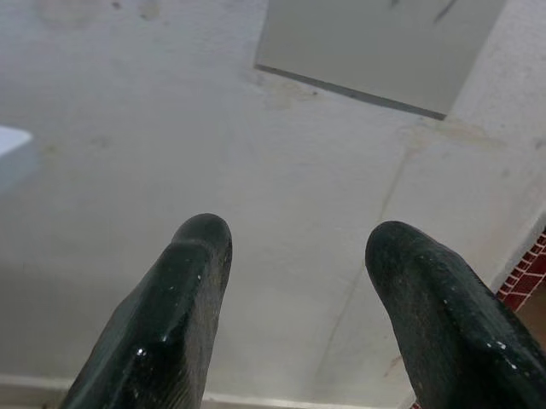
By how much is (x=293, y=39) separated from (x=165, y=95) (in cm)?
18.5

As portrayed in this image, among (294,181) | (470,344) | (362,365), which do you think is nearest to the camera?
(470,344)

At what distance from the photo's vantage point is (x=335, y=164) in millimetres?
542

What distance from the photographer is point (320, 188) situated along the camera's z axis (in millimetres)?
561

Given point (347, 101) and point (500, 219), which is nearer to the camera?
point (347, 101)

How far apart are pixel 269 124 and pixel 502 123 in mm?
361

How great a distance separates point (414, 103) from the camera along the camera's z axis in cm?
50.2

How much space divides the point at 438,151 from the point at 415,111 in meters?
0.083

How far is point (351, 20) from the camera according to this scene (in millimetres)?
438

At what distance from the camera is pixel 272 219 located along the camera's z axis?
582 millimetres

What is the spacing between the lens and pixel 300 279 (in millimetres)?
655

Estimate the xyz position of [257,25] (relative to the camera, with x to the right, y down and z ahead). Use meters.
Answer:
(-0.025, -0.223, 0.435)

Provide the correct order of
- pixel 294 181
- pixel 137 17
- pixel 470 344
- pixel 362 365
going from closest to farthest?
pixel 470 344
pixel 137 17
pixel 294 181
pixel 362 365

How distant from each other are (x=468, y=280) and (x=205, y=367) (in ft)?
0.186

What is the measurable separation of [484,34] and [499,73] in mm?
65

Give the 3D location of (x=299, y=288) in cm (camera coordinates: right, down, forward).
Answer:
(4.4, 16.4, 66.8)

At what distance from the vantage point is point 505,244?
26.03 inches

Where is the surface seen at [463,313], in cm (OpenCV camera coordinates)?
(3.3, 2.0, 6.1)

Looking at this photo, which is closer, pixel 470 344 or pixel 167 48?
pixel 470 344

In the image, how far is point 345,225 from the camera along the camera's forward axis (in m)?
0.602

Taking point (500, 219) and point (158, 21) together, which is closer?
point (158, 21)

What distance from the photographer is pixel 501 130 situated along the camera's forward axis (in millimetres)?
540

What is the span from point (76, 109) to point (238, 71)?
227 millimetres
